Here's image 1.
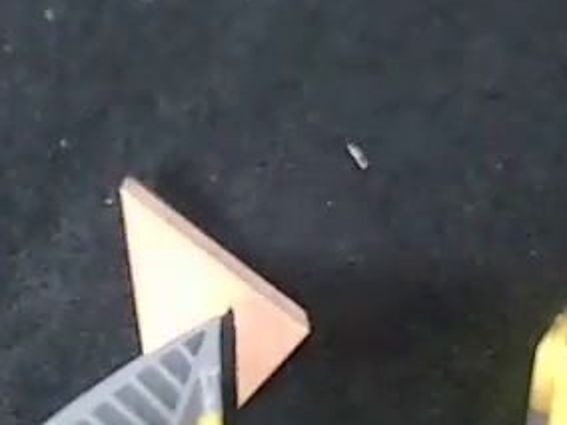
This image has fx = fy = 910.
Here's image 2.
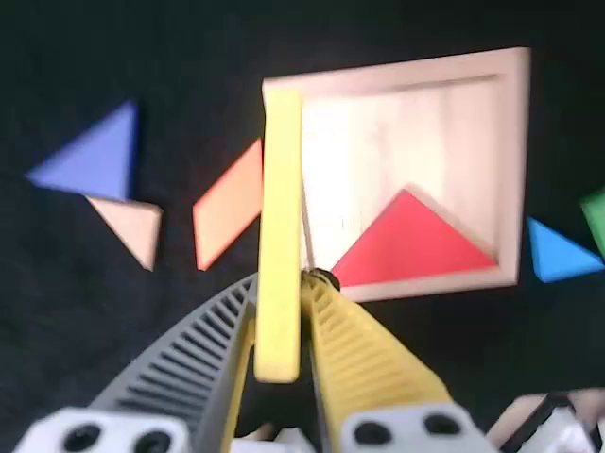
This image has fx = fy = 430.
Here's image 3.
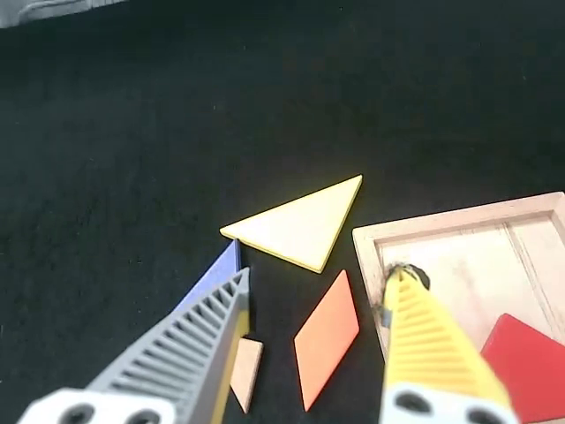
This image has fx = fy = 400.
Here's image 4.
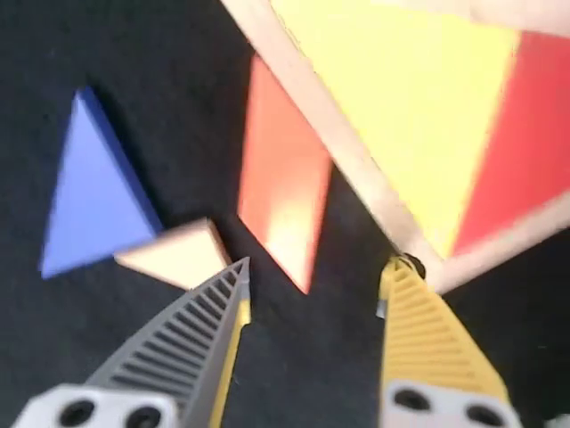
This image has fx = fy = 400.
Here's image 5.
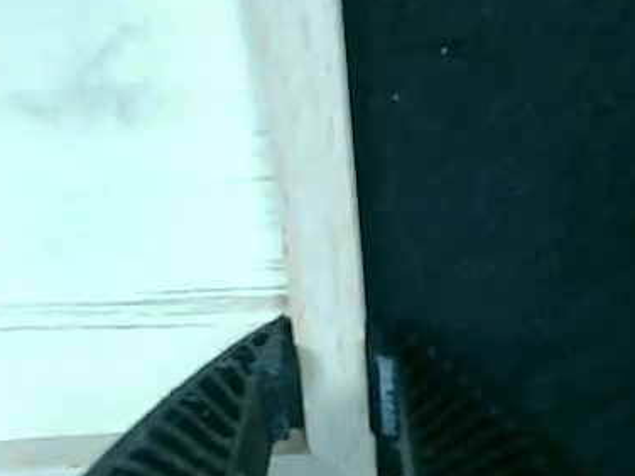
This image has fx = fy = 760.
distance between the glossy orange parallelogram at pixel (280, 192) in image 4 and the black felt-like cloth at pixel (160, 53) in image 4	54 millimetres
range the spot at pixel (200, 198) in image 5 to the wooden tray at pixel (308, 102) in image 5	24 millimetres
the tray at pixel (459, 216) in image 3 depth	226 millimetres
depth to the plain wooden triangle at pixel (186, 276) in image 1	129 millimetres
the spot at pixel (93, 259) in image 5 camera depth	122 millimetres
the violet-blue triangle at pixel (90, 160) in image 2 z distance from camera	209 millimetres
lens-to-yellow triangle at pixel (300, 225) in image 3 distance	239 millimetres
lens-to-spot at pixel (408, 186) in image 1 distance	137 millimetres
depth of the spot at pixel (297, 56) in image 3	307 millimetres
